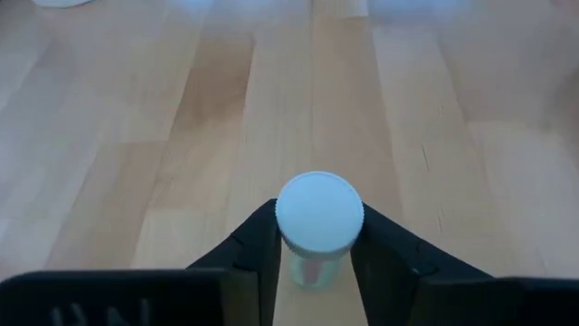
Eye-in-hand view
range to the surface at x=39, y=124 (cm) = 21.7
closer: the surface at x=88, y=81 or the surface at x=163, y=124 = surface at x=163, y=124
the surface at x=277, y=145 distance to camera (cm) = 18.7
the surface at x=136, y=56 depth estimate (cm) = 24.9
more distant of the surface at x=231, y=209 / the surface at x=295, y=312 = surface at x=231, y=209
